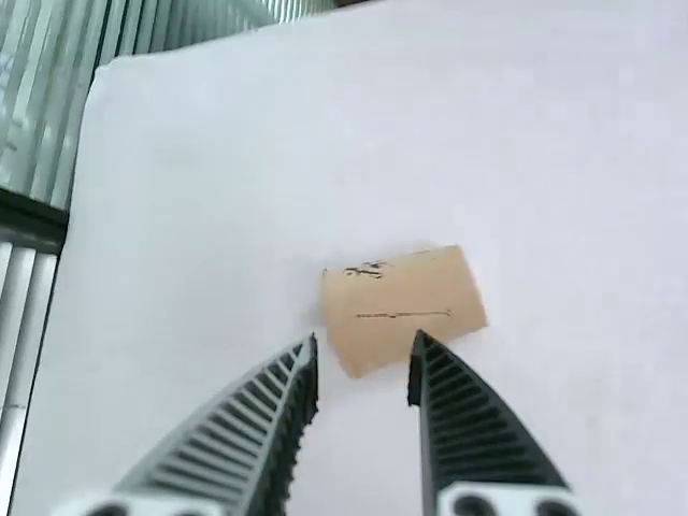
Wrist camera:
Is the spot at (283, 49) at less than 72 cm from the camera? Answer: Yes.
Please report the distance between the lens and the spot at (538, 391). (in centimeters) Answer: Around 28.8 cm.
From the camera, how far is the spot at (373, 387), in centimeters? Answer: Around 32.1 cm.
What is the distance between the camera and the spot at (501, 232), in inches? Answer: Around 12.5 in.
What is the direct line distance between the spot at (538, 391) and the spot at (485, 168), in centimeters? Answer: Around 14.9 cm.
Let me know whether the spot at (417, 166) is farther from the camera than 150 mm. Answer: Yes.
